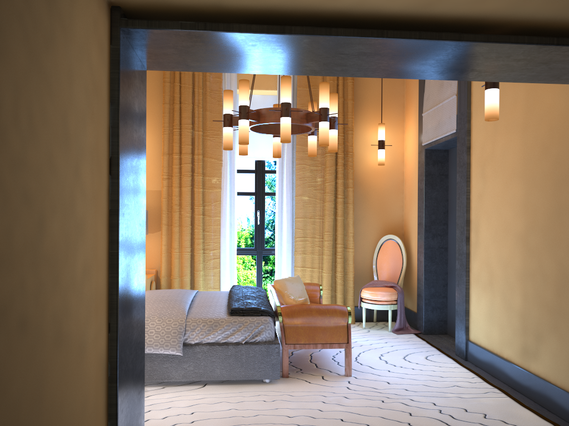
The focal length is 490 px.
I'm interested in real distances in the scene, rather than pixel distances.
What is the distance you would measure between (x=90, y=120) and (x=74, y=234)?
44cm

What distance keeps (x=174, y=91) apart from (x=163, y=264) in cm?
214

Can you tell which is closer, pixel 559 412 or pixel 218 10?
pixel 218 10

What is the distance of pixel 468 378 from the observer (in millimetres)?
4093

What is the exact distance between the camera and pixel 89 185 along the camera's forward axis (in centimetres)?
178

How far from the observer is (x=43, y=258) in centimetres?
137

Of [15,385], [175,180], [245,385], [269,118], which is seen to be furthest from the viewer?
[175,180]

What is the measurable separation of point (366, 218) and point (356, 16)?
14.7 feet

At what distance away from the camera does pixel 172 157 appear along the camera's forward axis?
6.12 m

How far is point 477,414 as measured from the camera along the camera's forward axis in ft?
10.9

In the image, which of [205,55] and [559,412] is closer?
[205,55]

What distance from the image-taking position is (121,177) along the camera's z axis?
2.10m

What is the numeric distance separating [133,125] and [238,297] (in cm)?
247

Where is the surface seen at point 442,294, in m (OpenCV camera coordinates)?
(1.84, 0.83, 5.74)

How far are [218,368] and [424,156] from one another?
3.43m

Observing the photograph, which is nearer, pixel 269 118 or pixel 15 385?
pixel 15 385

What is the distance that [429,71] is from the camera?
8.60 feet

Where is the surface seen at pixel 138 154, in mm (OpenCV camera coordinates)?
(-721, -340, 2425)

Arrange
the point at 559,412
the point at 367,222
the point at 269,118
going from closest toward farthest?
1. the point at 559,412
2. the point at 269,118
3. the point at 367,222

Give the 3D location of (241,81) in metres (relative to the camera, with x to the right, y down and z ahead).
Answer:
(-0.35, -1.17, 4.07)

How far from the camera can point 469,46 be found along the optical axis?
7.34ft

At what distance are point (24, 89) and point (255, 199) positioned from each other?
536 centimetres

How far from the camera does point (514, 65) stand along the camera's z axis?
8.23 ft
